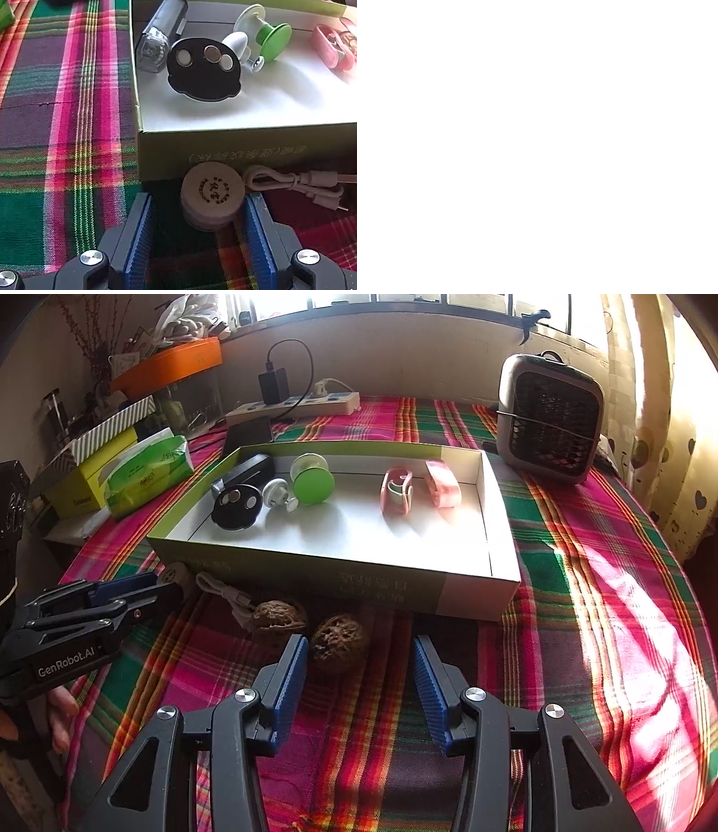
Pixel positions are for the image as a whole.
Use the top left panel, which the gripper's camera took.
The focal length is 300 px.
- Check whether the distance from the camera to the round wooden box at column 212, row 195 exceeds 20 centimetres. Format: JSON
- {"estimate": false}
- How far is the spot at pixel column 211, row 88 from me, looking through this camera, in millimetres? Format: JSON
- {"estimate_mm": 168}
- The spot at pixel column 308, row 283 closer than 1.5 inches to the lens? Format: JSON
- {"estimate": false}
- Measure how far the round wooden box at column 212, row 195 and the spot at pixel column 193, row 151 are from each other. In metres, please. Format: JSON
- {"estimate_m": 0.020}
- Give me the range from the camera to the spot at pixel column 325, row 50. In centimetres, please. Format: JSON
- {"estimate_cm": 21.4}
